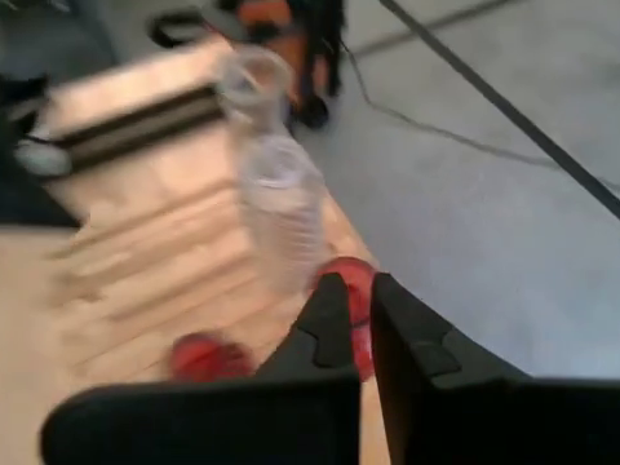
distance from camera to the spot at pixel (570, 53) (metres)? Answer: around 2.00 m
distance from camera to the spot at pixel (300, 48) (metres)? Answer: around 1.49 m
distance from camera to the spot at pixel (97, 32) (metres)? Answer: around 1.71 m
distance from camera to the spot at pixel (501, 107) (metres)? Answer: around 1.82 m
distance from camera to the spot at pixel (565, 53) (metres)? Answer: around 2.00 m
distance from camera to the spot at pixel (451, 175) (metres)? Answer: around 1.63 m
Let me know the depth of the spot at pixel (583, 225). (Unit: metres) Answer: around 1.51 m
